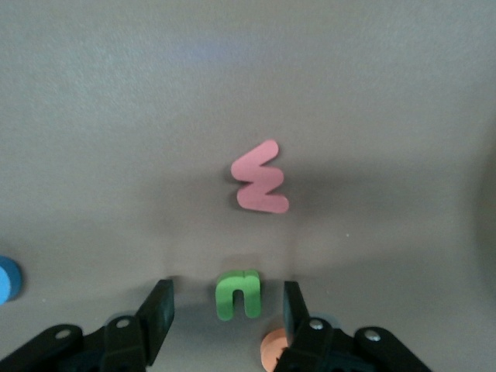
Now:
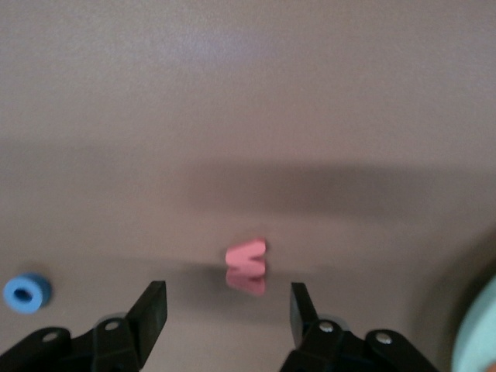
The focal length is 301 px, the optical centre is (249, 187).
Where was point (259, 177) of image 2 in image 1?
[250, 64]
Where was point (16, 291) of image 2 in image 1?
out of view
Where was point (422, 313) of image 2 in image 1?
[482, 196]
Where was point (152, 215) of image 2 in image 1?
[130, 142]
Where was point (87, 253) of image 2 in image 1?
[59, 210]
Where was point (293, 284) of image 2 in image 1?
on the gripper
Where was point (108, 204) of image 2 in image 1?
[72, 139]
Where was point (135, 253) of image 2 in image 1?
[118, 198]
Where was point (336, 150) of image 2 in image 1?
[334, 10]
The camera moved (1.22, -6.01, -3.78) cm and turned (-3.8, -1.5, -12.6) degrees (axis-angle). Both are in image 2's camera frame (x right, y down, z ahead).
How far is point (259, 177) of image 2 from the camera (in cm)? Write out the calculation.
Match in image 1: (250, 64)
Lens distortion: small
With the camera's turn undone = (250, 64) rotated by (3.8, 1.5, 12.6) degrees = (288, 44)
Disparity in y = 44 − 177 = -133 px
Pixels from centre = 44 − 187 = -143 px
Depth = (focal length × move down − pixels from centre × move ahead) / disparity = (301 × (-6.01) − (-143) × (-3.78)) / (-133) = (-1809.01 − 540.54) / (-133) = -2349.55 / (-133) = 17.7 cm
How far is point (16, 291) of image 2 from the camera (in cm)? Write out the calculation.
Match in image 1: out of view, so can't triangulate
Estimated depth ≈ 18.9 cm
